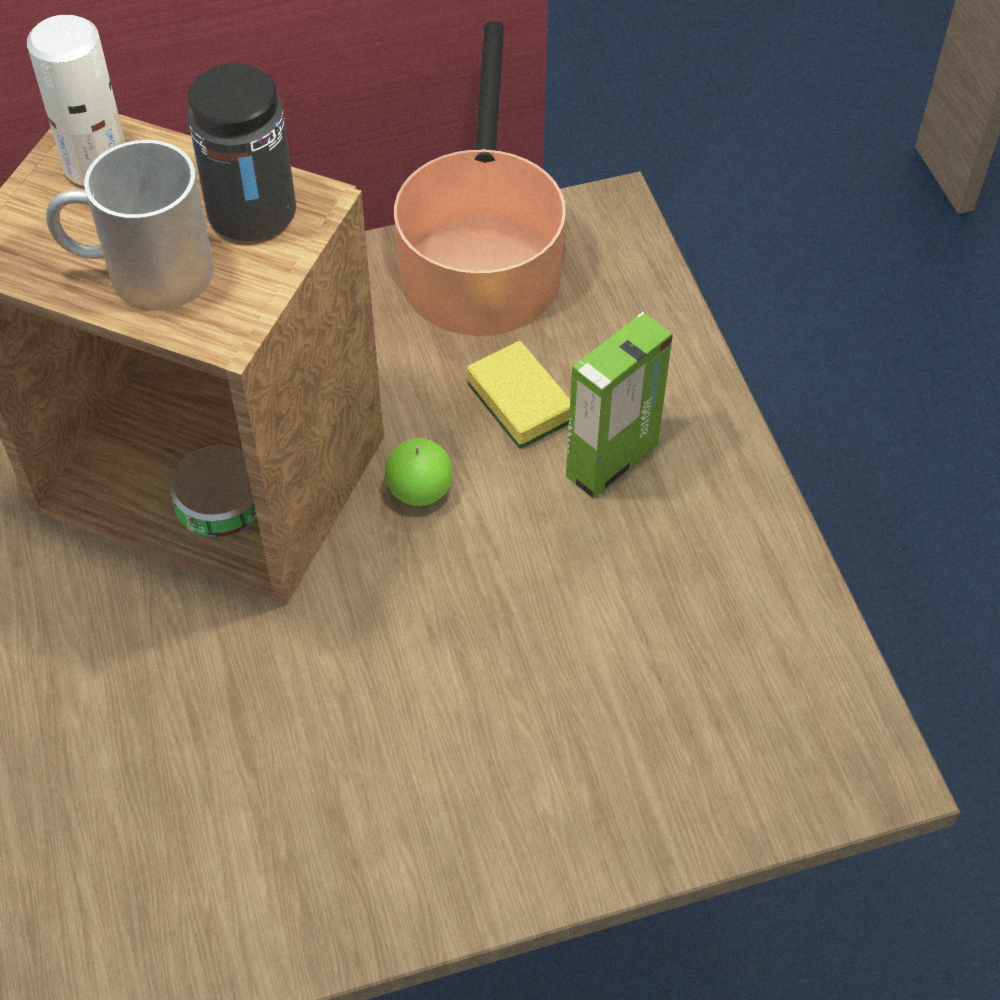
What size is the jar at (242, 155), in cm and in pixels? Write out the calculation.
True span ≈ 13.4 cm
Endpoints: (227, 64), (256, 239)
Apparent span = √((256 - 227)² + (239 - 64)²) = 177 px
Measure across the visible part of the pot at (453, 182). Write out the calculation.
True span ≈ 14.7 cm
Endpoints: (400, 188), (546, 172)
Apparent span = √((546 - 400)² + (188 - 172)²) = 147 px
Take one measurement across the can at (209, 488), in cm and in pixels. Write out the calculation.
True span ≈ 8.6 cm
Endpoints: (201, 449), (220, 536)
Apparent span = √((220 - 201)² + (536 - 449)²) = 89 px
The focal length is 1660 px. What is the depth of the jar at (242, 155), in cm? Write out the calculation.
Distance = focal length × true span / apparent span = 1660 × 13.4 / 177 = 125.7 cm
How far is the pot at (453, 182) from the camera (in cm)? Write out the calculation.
Distance = focal length × true span / apparent span = 1660 × 14.7 / 147 = 166.0 cm
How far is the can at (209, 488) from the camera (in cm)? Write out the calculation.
Distance = focal length × true span / apparent span = 1660 × 8.6 / 89 = 160.4 cm
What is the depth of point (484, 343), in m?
1.663
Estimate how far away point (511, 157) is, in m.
1.683
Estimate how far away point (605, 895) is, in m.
1.331
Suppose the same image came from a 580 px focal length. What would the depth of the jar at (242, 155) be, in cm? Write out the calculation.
Distance = focal length × true span / apparent span = 580 × 13.4 / 177 = 43.9 cm
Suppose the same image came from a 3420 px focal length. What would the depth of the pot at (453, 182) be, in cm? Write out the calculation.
Distance = focal length × true span / apparent span = 3420 × 14.7 / 147 = 342.0 cm
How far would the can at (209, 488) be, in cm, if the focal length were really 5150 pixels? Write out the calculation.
Distance = focal length × true span / apparent span = 5150 × 8.6 / 89 = 497.6 cm
